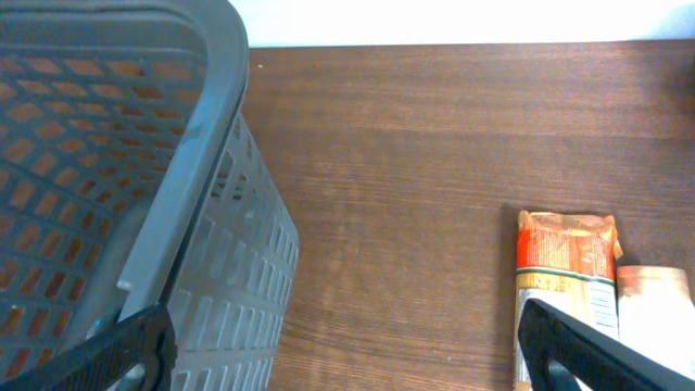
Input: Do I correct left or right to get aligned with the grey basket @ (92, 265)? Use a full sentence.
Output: From the hand's current position, the grey basket @ (92, 265) is to the left.
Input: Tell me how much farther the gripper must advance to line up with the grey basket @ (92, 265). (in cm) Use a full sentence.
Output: For the fingertips to be even with the grey basket @ (92, 265), the arm must advance 25.8 centimetres.
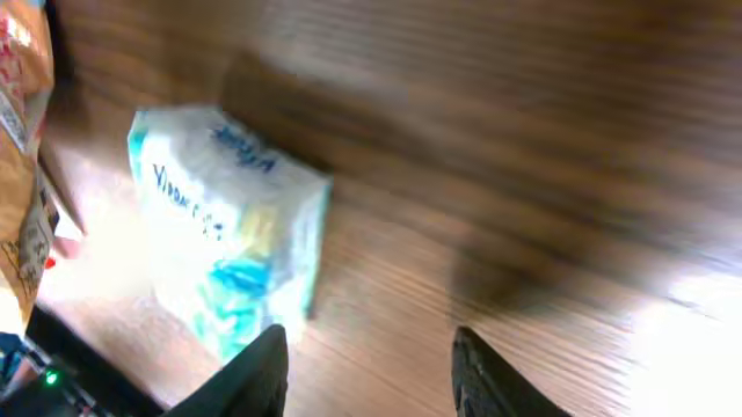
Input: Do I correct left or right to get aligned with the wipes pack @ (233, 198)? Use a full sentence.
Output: From the hand's current position, the wipes pack @ (233, 198) is to the left.
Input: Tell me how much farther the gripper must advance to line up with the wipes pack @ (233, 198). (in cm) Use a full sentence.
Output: For the fingertips to be even with the wipes pack @ (233, 198), the arm must advance 0.7 centimetres.
